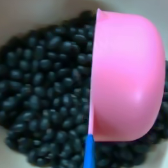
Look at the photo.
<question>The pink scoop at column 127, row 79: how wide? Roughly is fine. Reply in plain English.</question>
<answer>The pink scoop at column 127, row 79: about 4 cm.</answer>
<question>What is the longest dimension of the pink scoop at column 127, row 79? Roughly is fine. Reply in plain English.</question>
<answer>Roughly 7 cm at its longest.</answer>
